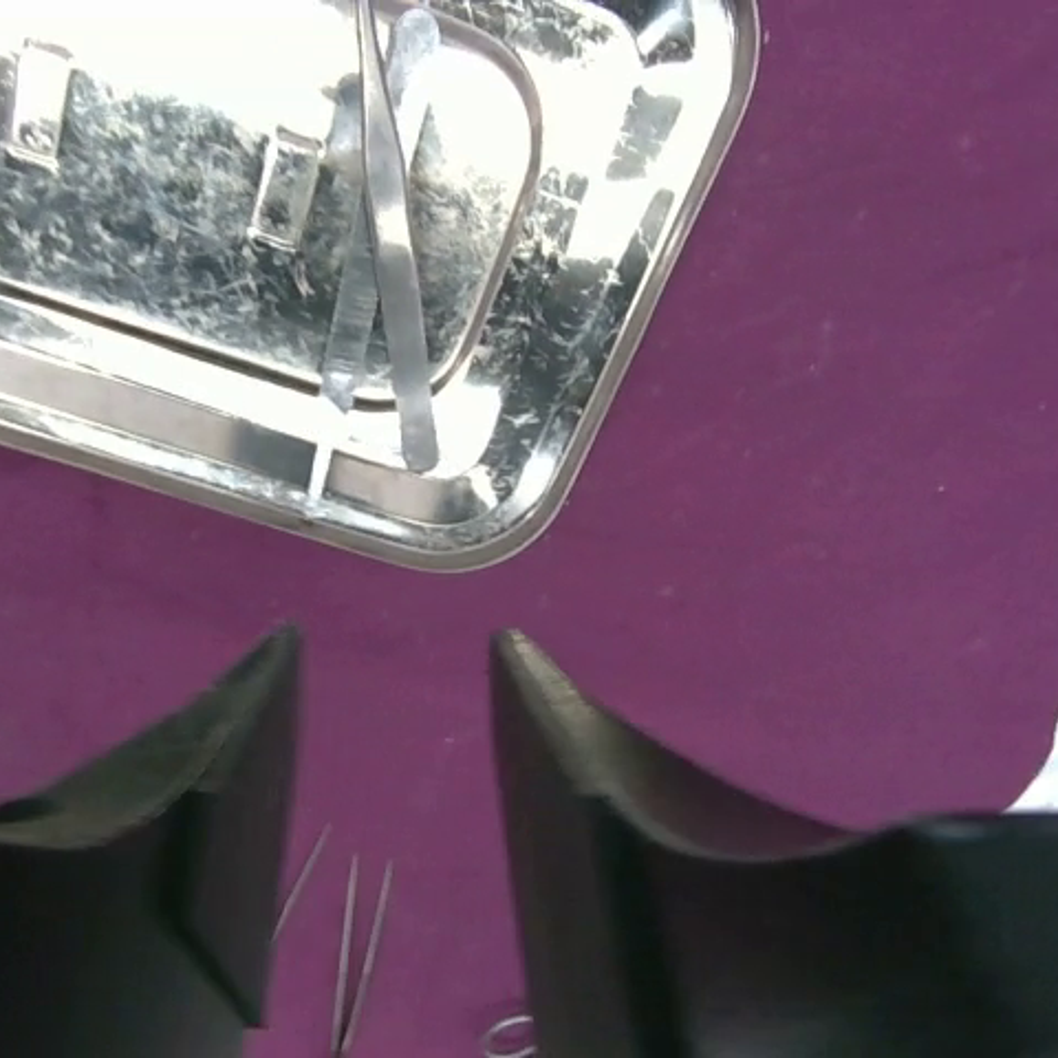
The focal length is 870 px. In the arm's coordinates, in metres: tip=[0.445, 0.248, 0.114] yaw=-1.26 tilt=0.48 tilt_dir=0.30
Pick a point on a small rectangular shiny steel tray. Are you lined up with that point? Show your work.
Small rectangular shiny steel tray: at (307, 265)
Going straight down, the gripper lands at: (396, 469)
Offset right in the image ≈ -0.022 m
Offset up in the image ≈ 0.055 m
Image right, in the arm's axes = (cos(yaw), sin(yaw)) = (cos(-1.26), sin(-1.26)) = (0.306, -0.952)
Image up, in the arm's axes = (-sin(yaw), cos(yaw)) = (0.952, 0.306)
Move = offset right · image right + offset up · image up = -0.022 · (0.306, -0.952) + 0.055 · (0.952, 0.306) = (0.046, 0.038) m
New position = tip + move = (0.445, 0.248) + (0.046, 0.038) = (0.491, 0.286) m
Distance to move = √(0.046² + 0.038²) = 0.060 m
Lined up (within 0.02 m)? 0.060 ≥ 0.02, so no
